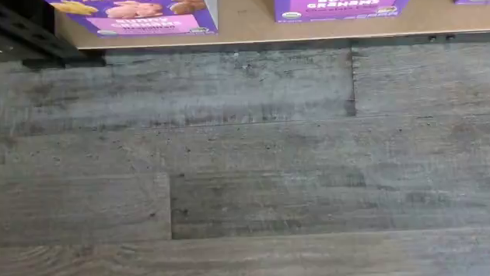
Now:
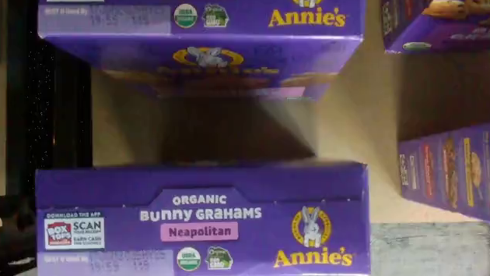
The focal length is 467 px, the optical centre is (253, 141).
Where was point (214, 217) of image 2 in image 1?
out of view
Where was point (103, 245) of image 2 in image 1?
out of view
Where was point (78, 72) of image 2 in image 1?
out of view
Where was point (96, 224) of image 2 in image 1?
out of view
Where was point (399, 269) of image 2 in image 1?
[286, 93]
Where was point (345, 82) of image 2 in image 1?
out of view
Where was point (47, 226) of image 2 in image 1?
out of view
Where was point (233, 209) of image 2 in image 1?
out of view
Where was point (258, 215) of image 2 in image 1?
out of view
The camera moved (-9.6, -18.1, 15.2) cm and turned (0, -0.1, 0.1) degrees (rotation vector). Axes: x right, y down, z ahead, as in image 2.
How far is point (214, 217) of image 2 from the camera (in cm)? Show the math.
Same point in image 1: out of view, so can't triangulate
Estimated depth ≈ 18.9 cm
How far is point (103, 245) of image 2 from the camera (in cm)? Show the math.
Same point in image 1: out of view, so can't triangulate
Estimated depth ≈ 19.1 cm
